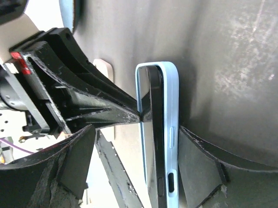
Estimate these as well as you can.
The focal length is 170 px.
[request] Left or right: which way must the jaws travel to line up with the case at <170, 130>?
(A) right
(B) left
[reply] A
